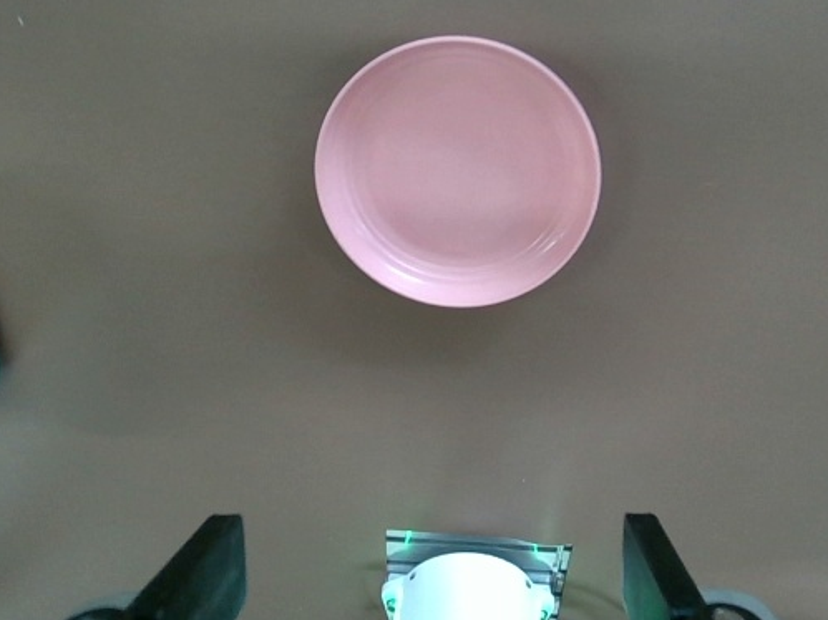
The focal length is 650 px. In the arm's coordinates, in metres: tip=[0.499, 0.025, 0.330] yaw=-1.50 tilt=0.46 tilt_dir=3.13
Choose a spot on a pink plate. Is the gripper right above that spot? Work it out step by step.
Pink plate: at (458, 158)
Where the gripper would land: (477, 126)
Error right in the picture ≈ -0.014 m
Error up in the picture ≈ -0.023 m
Picture right, in the arm's axes = (cos(yaw), sin(yaw)) = (cos(-1.50), sin(-1.50)) = (0.071, -0.997)
Picture up, in the arm's axes = (-sin(yaw), cos(yaw)) = (0.997, 0.071)
Move = error right × picture right + error up × picture up = -0.014 × (0.071, -0.997) + (-0.023) × (0.997, 0.071) = (-0.024, 0.012) m
New position = tip + move = (0.499, 0.025) + (-0.024, 0.012) = (0.475, 0.037) m
Length of the move = √((-0.024)² + 0.012²) = 0.027 m
Lined up (within 0.02 m)? 0.027 ≥ 0.02, so no
